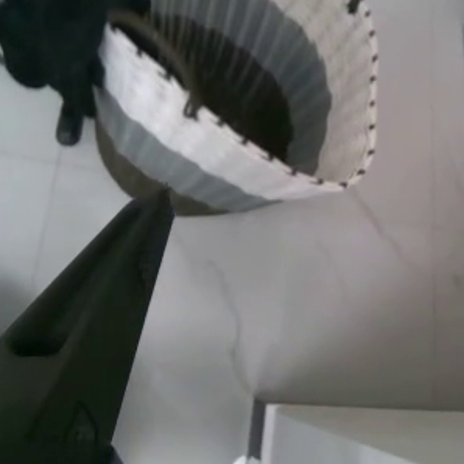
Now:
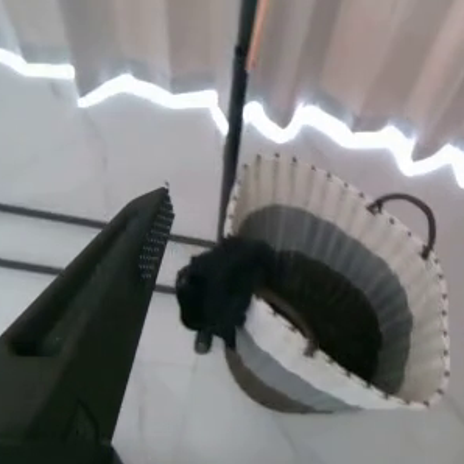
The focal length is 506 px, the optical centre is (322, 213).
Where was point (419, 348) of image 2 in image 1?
[338, 130]
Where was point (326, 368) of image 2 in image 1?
[215, 135]
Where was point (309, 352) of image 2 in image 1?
[190, 112]
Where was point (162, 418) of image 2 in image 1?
[18, 220]
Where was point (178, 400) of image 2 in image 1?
[38, 201]
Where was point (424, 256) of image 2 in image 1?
[352, 8]
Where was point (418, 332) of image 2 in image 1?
[337, 113]
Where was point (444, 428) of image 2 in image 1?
[358, 237]
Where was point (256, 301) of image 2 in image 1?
[111, 35]
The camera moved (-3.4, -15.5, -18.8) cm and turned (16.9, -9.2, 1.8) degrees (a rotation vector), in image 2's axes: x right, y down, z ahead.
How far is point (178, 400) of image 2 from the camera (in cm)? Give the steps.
In image 1: (38, 201)
Lens distortion: small
Without the rotation = (38, 201) rotated by (-16.9, 9.2, -1.8) degrees = (131, 357)
Disparity in x = 131 - 178 = -47 px
Pixels from centre = 131 - 322 = -191 px
Depth = (focal length * move right - pixels from centre * move ahead) / disparity = (506 * (-3.4) - (-191) * (-18.8)) / (-47) = (-1720.4 - 3590.8) / (-47) = -5311.2 / (-47) = 113.0 cm
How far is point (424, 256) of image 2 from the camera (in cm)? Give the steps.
In image 1: (352, 8)
Lens distortion: small
Without the rotation = (352, 8) rotated by (-16.9, 9.2, -1.8) degrees = (427, 163)
Disparity in y = 163 - 256 = -93 px
Pixels from centre = 163 - 213 = -50 px
Depth = (focal length * move down - pixels from centre * move ahead) / disparity = (506 * (-15.5) - (-50) * (-18.8)) / (-93) = (-7843 - 940) / (-93) = -8783 / (-93) = 94.4 cm
